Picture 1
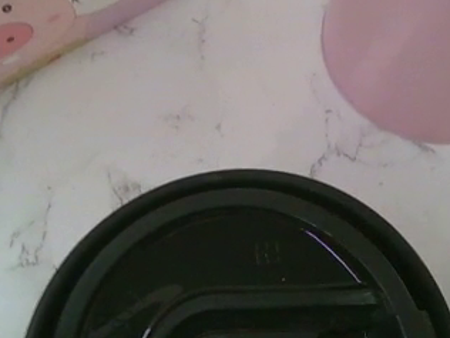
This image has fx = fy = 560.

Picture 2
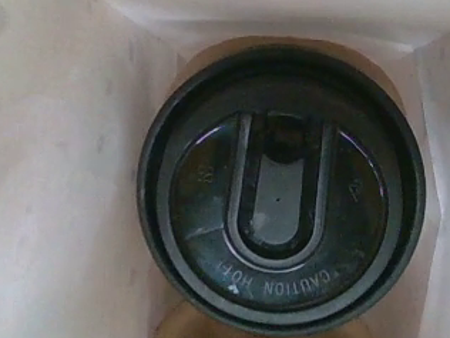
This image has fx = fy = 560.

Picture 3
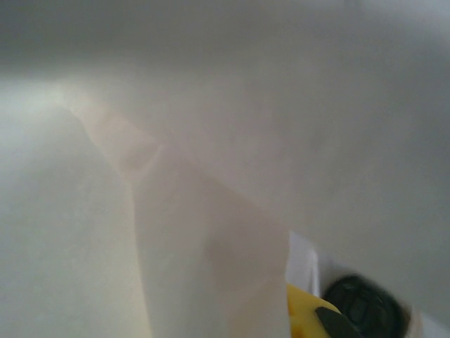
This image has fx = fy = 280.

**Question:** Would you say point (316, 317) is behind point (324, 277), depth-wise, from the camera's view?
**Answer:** no

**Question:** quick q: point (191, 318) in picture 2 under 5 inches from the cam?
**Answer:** no

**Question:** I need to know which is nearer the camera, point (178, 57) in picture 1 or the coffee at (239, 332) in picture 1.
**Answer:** coffee at (239, 332) in picture 1

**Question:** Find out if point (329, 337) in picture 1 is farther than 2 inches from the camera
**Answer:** yes

